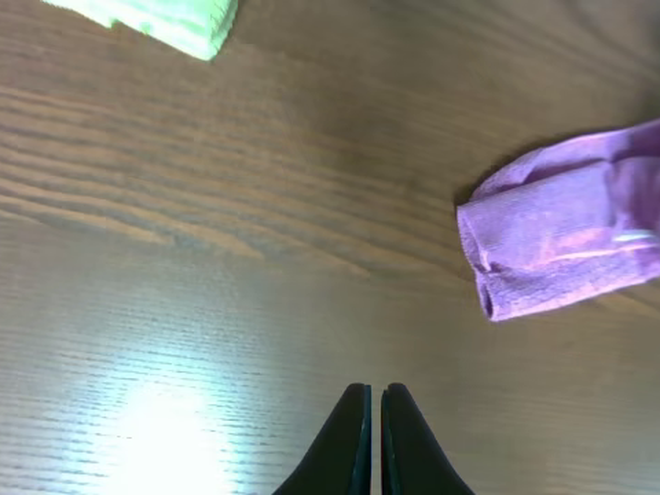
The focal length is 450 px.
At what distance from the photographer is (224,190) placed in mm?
310

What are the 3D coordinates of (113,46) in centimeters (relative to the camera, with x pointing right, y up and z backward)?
(-13.9, 13.0, -30.1)

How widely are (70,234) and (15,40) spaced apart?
124 mm

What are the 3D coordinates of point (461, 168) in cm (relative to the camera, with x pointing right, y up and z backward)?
(10.0, 6.0, -33.2)

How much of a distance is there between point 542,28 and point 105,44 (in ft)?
1.053

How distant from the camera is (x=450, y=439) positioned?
0.330 m

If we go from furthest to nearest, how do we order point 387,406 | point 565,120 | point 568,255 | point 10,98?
point 565,120
point 568,255
point 10,98
point 387,406

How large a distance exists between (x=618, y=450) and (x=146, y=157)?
1.408 feet

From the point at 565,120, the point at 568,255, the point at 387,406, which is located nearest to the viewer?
the point at 387,406

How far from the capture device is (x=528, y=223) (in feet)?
1.029

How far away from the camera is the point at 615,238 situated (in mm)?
311

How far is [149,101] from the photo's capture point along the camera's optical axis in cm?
30.4

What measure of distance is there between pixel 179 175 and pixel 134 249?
0.056m

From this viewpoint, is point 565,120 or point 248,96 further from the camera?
point 565,120

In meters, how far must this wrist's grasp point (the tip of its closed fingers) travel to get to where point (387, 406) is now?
0.016

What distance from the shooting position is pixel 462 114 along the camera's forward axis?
33.3 cm

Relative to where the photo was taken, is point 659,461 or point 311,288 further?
point 659,461

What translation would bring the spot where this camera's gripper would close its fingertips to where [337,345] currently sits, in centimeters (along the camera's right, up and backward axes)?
(-0.3, -3.6, -22.5)

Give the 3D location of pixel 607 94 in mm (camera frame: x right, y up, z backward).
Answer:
(231, 128, -350)

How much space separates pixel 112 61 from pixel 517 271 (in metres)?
0.315

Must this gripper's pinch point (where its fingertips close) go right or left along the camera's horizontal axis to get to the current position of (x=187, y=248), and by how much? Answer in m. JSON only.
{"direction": "left", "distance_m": 0.102}

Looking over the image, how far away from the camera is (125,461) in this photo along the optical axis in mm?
301

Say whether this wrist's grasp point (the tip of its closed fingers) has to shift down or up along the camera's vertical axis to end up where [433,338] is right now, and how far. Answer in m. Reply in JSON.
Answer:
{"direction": "down", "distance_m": 0.035}

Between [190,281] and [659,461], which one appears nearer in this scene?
[190,281]

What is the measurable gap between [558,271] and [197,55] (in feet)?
0.990

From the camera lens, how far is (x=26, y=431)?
0.294m

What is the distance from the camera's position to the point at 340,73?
0.321 m
